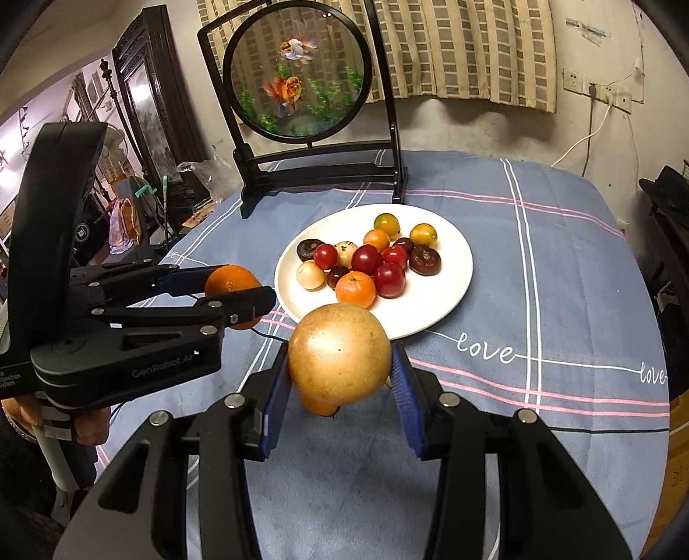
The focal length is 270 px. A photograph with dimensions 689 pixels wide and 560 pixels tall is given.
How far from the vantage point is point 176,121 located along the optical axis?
1.129 meters

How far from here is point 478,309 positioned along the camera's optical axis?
284 millimetres

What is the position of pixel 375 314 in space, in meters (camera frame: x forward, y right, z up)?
(0.310, 0.036, -0.040)

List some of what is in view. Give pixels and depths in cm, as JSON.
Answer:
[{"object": "tan pear-like fruit", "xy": [338, 352], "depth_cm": 10.0}]

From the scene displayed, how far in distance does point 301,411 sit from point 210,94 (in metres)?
1.634

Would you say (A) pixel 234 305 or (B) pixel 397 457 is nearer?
(A) pixel 234 305

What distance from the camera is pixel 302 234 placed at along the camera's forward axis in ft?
1.353

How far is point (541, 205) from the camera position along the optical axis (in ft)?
1.197

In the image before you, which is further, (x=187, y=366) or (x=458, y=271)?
(x=458, y=271)

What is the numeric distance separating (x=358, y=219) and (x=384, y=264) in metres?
0.137

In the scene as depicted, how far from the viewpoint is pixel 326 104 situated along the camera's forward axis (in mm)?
413

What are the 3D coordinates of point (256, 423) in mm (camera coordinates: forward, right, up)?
(68, -26, -42)

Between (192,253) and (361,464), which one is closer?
(361,464)

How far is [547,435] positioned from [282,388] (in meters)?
0.091

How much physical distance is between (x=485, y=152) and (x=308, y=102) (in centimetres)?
83.4

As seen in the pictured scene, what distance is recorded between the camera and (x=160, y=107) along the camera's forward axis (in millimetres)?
1030

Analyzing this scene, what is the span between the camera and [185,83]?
107.1cm

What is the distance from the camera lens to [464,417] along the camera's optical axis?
65 mm
